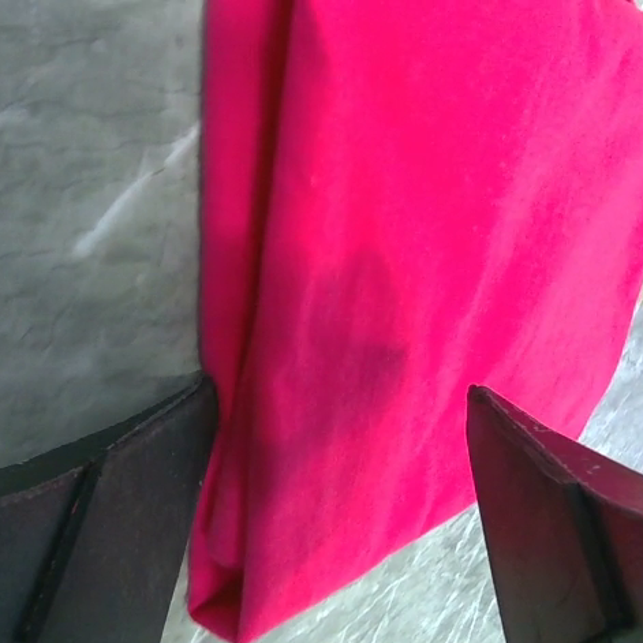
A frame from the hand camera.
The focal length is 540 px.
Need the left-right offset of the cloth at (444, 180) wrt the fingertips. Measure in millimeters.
right by 30 millimeters

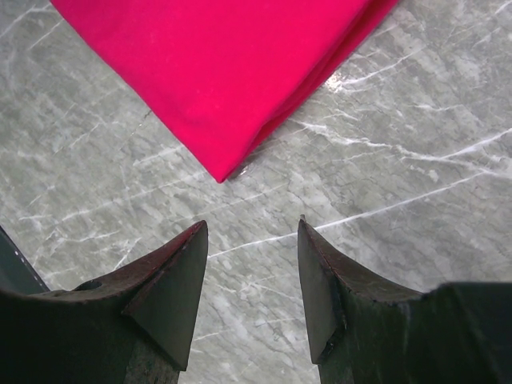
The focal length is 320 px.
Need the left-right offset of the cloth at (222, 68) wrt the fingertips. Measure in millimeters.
left by 25 millimeters

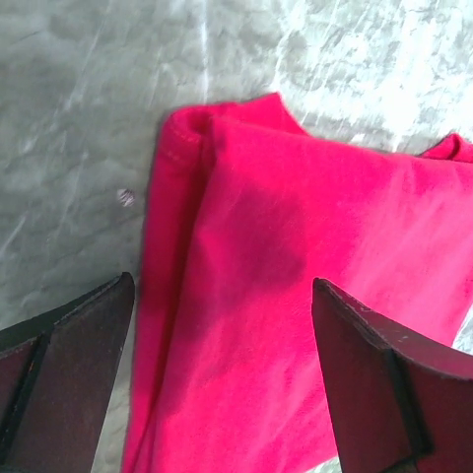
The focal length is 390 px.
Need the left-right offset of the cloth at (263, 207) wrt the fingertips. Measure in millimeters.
right by 16 millimeters

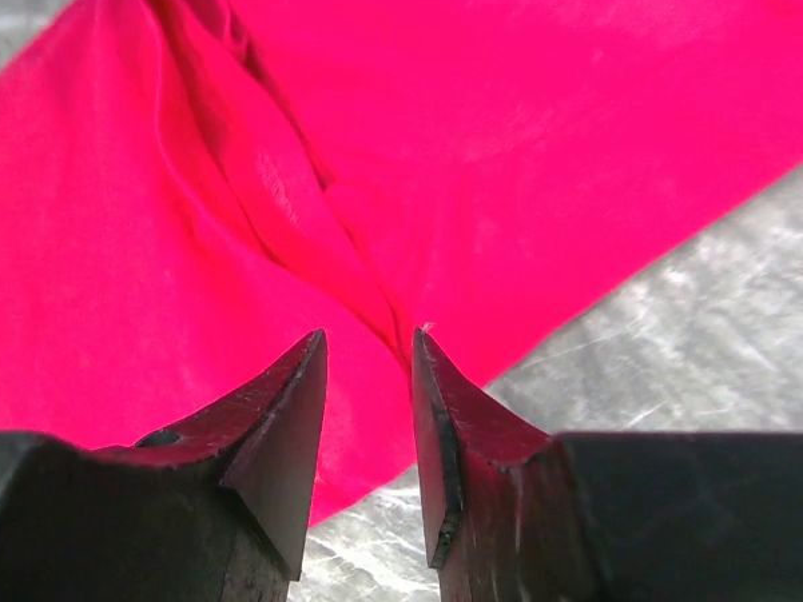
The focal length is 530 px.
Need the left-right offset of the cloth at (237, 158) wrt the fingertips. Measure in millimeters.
left by 59 millimeters

